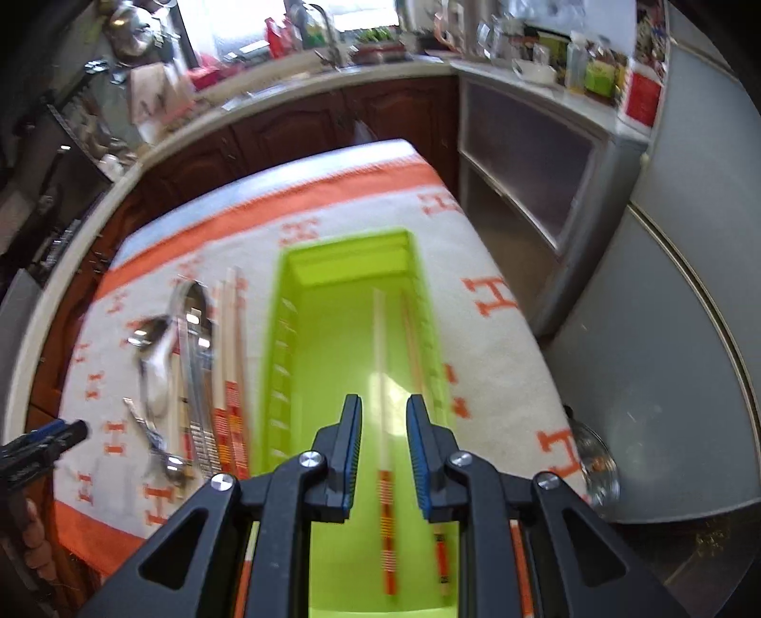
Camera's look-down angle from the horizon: 53 degrees
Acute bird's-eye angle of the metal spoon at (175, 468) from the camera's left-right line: 26 degrees
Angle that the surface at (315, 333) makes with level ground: 3 degrees
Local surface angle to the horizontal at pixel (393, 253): 78 degrees
